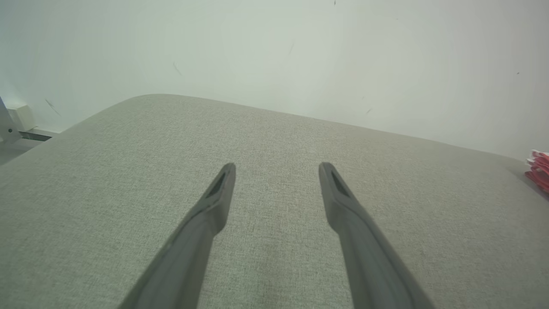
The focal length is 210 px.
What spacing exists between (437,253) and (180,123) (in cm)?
39.7

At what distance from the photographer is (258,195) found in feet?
0.797

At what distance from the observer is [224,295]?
0.164m

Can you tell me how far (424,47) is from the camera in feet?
1.802

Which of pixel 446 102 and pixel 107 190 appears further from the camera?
pixel 446 102

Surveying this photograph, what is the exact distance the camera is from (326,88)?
62.4cm

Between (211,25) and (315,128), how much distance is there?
410 mm

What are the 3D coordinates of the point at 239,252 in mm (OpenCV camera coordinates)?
(-33, 82, 192)

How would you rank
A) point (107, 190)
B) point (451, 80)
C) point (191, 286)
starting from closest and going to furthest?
point (191, 286) → point (107, 190) → point (451, 80)

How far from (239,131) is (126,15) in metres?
0.520

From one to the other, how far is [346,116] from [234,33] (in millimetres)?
408

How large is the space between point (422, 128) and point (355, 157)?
487mm

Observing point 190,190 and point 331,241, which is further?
point 190,190

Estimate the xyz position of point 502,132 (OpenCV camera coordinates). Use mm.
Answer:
(749, -103, 654)

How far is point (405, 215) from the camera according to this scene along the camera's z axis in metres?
0.252

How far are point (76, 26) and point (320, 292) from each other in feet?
2.829

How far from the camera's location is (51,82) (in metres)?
0.638

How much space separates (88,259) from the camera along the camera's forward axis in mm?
167

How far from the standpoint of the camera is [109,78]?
0.629m

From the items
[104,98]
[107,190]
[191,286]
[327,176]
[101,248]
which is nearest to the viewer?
[191,286]

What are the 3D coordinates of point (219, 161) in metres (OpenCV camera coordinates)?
(-0.075, -0.003, 0.280)

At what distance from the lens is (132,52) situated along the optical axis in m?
0.586
